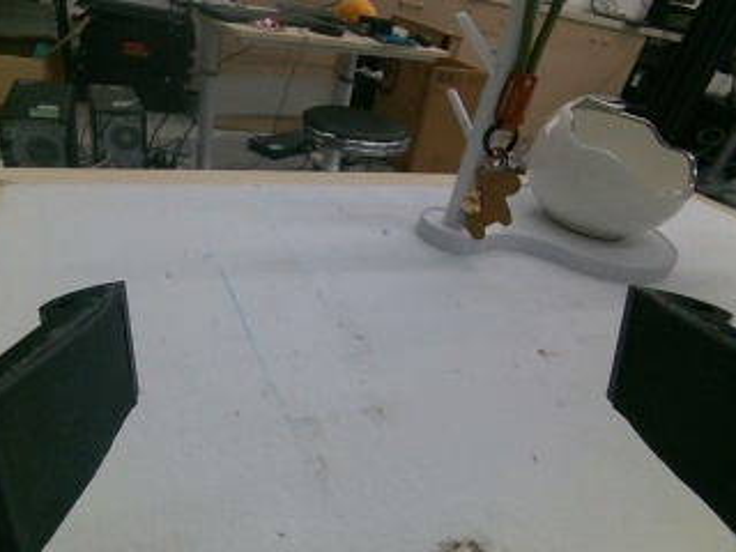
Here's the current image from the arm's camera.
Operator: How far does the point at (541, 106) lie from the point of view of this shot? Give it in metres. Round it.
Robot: Roughly 3.0 m
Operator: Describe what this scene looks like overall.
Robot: A gripper's two dark fingers reach over a white, slightly stained tabletop. Toward the back of the table, a pale stand with branches holds a hanging bear-shaped keychain next to a white bowl with a wavy rim. Behind it is a cluttered room with another table, a round stool and various equipment.
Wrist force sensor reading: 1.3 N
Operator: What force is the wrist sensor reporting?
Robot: 1.3 N
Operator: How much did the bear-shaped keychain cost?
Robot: The photo can't tell us its price.
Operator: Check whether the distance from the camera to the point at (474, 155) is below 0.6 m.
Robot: Yep
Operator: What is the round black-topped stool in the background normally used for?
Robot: Sitting on
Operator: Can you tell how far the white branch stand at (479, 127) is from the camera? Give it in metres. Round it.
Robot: Roughly 0.4 m
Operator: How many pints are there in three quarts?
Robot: Six pints
